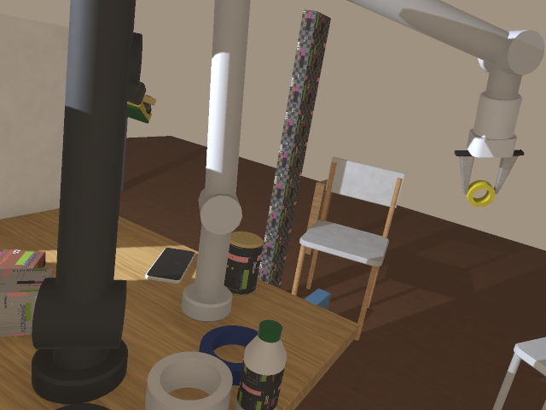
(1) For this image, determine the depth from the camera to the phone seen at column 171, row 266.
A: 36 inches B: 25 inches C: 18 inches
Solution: A
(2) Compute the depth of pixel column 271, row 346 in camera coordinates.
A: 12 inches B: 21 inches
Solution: B
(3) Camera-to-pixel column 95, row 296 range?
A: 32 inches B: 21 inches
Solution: B
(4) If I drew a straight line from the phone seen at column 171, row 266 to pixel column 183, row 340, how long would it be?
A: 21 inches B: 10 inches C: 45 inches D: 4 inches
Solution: B
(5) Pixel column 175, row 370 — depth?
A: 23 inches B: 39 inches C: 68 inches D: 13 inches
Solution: A
